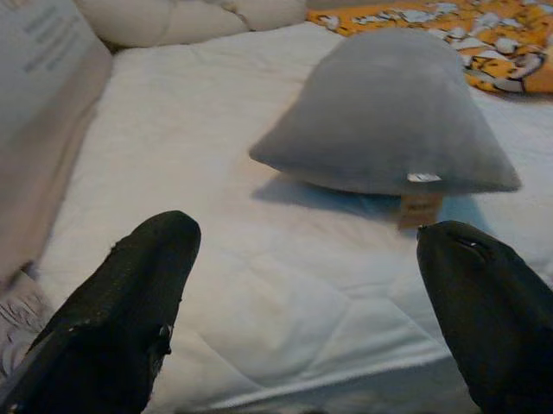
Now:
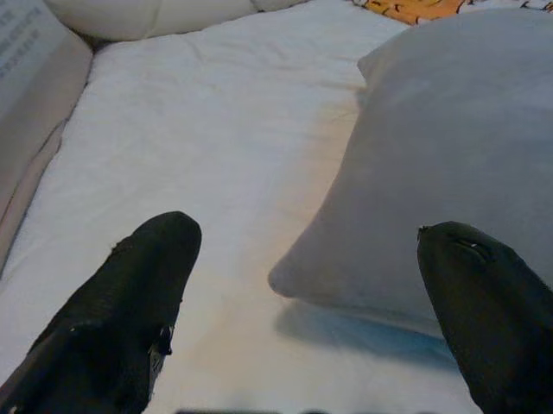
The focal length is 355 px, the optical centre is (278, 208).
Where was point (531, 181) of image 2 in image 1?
[379, 97]
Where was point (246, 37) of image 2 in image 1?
[239, 48]
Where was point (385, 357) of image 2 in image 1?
[316, 213]
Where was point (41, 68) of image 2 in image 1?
[80, 60]
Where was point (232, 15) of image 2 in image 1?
[228, 32]
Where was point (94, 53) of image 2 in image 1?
[113, 55]
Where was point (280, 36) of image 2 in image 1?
[266, 49]
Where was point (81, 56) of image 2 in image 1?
[105, 56]
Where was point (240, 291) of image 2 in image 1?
[231, 187]
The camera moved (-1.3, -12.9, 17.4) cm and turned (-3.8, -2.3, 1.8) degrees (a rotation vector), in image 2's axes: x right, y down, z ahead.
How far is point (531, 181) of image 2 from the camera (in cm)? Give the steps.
Match in image 1: (379, 97)
Lens distortion: small
Without the rotation = (379, 97) rotated by (3.8, 2.3, -1.8) degrees = (393, 66)
Shift in x = 393 − 531 = -138 px
Pixels from centre = 393 − 278 = 115 px
Depth = (focal length × move right − pixels from centre × move ahead) / shift = (355 × (-1.3) − 115 × 17.4) / (-138) = (-461.5 − 2001) / (-138) = -2462.5 / (-138) = 17.8 cm
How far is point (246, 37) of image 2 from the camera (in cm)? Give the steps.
Match in image 1: (239, 48)
Lens distortion: small
Without the rotation = (239, 48) rotated by (3.8, 2.3, -1.8) degrees = (247, 21)
Shift in y = 21 − 37 = -16 px
Pixels from centre = 21 − 208 = -187 px
Depth = (focal length × move down − pixels from centre × move ahead) / shift = (355 × (-12.9) − (-187) × 17.4) / (-16) = (-4579.5 − (-3253.8)) / (-16) = -1325.7 / (-16) = 82.9 cm
